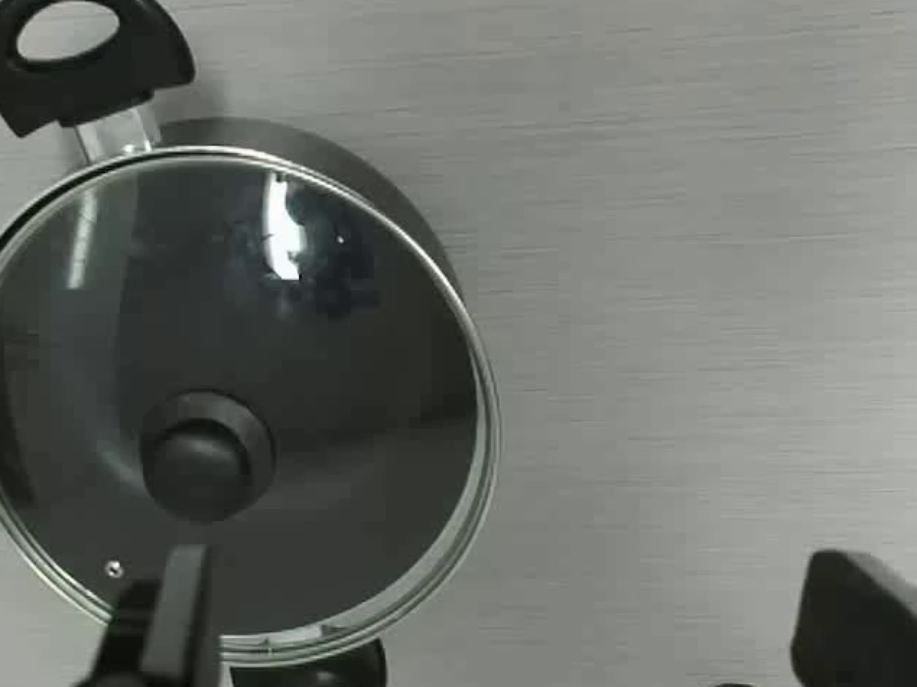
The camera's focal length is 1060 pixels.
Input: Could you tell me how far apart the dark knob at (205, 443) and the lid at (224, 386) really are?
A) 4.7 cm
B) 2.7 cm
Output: A
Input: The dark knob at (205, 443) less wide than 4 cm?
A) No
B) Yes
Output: A
